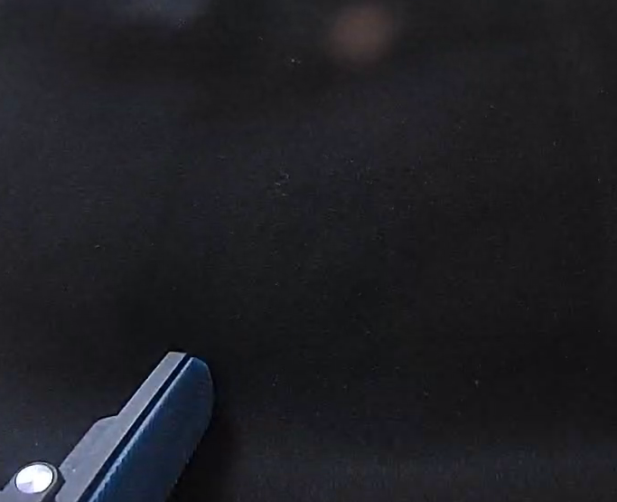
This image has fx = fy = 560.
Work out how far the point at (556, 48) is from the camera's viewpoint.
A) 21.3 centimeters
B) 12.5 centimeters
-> B)
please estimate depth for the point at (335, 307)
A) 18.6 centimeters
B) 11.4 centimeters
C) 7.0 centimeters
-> B)
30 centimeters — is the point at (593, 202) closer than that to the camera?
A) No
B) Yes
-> B)
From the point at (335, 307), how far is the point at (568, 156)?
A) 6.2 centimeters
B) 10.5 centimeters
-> A)
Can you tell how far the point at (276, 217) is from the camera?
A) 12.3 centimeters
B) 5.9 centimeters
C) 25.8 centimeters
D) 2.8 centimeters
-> A)
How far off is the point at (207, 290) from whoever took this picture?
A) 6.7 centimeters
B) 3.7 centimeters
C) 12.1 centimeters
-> C)
